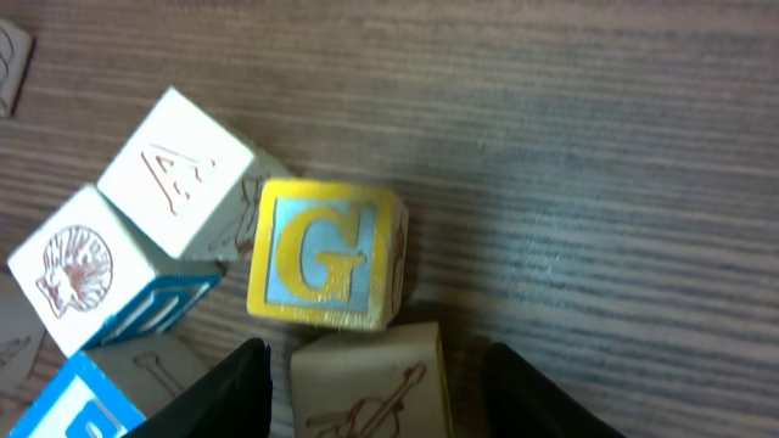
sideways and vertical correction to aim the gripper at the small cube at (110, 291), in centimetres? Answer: 6.3 cm left, 1.8 cm up
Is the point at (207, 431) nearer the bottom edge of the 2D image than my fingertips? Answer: yes
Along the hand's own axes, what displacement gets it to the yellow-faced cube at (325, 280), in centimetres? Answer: 1.2 cm left, 2.5 cm up, 0.3 cm back
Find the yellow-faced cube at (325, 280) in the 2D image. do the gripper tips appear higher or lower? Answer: lower
